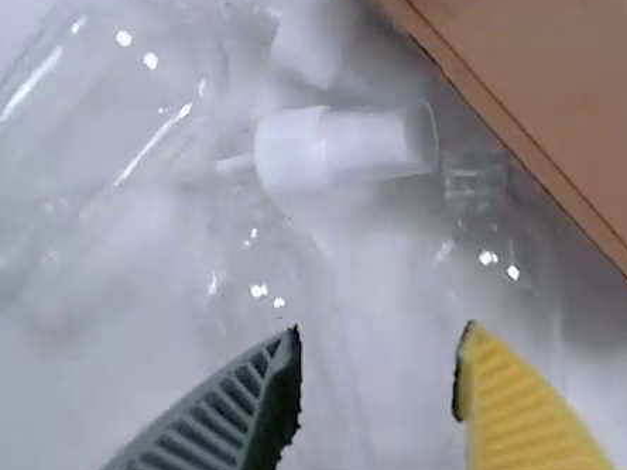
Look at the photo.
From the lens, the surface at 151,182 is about 18.9 centimeters away.
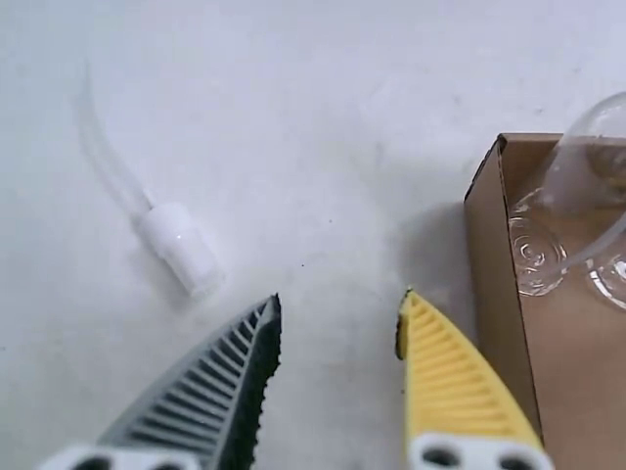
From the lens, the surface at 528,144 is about 17.2 centimeters away.
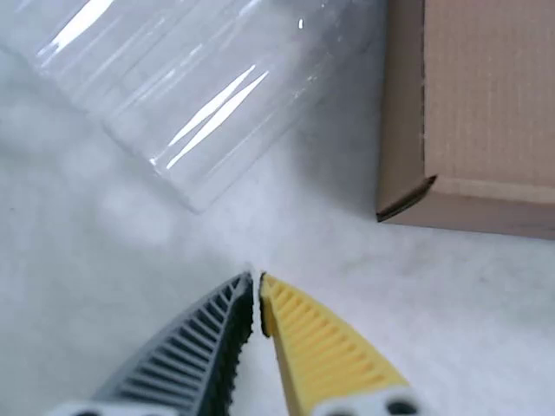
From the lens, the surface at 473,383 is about 17.1 centimeters away.
